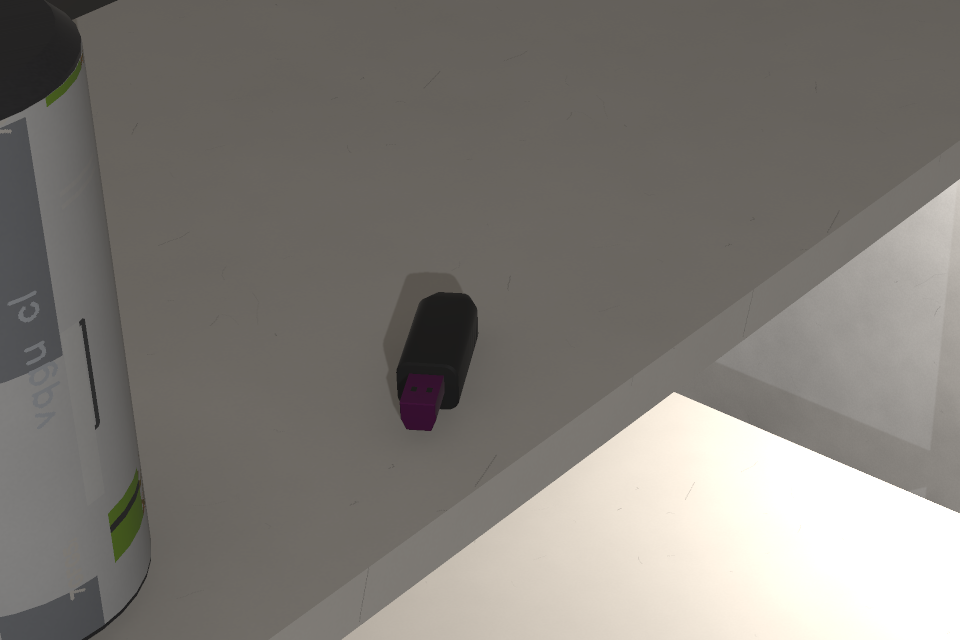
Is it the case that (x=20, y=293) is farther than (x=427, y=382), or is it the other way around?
(x=427, y=382)

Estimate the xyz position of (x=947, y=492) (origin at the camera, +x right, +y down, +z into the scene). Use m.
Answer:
(0.226, 0.083, 1.040)

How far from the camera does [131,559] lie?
425mm

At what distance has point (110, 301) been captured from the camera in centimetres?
40.2

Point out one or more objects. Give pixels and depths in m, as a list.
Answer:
- plug (436, 358): 0.486 m

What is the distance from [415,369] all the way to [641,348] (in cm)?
5.8

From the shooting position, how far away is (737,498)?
843 millimetres

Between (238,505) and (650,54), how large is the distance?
24.3cm

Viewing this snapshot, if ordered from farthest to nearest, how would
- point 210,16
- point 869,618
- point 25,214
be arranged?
point 869,618
point 210,16
point 25,214

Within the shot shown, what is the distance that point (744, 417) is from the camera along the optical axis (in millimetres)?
1116

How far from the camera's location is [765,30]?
659 mm

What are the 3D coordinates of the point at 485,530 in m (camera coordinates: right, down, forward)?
(0.001, 0.046, 0.472)

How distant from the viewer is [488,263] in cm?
54.5

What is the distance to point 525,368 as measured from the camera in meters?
0.50

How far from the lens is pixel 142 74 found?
645 millimetres

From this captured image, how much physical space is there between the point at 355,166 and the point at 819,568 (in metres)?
0.30

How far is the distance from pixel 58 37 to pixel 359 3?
315 mm

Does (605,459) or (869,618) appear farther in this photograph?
(605,459)
